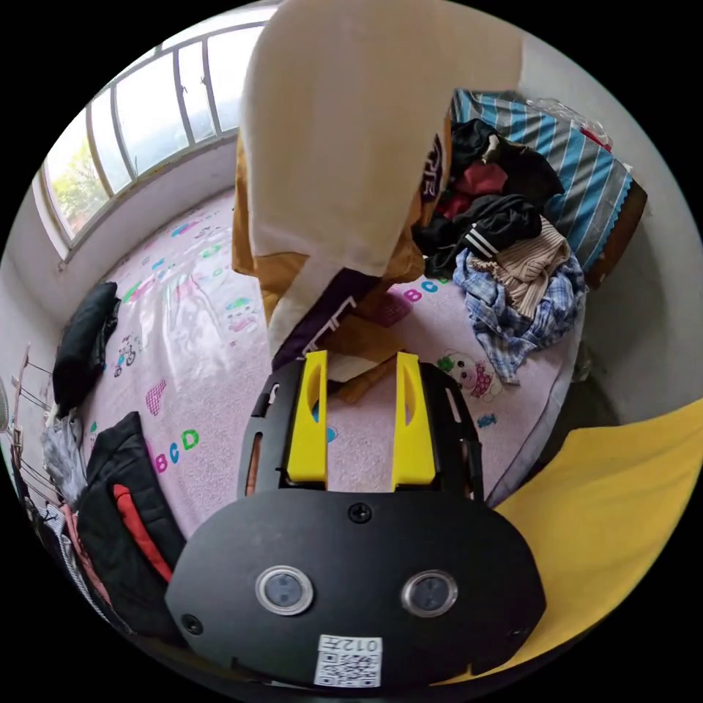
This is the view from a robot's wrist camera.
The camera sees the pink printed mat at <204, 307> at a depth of 48.3 centimeters.
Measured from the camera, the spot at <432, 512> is 4.5 centimeters away.
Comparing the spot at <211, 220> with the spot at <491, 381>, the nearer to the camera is the spot at <491, 381>.
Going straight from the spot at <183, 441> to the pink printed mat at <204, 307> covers 36.3 centimeters.
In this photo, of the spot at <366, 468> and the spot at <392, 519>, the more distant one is the spot at <366, 468>.
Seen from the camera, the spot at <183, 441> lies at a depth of 31.6 centimeters.
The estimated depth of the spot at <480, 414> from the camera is 33.3 centimeters.
